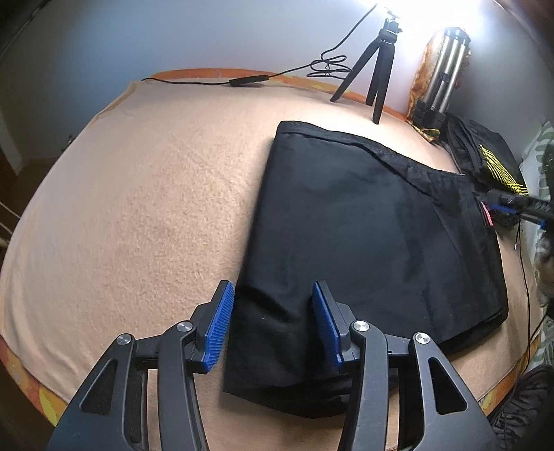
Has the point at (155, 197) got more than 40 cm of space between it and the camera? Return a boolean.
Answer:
false
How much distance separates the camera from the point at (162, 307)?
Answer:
It's roughly 12 cm from the lens.
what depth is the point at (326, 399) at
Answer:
It's roughly 9 cm from the lens.
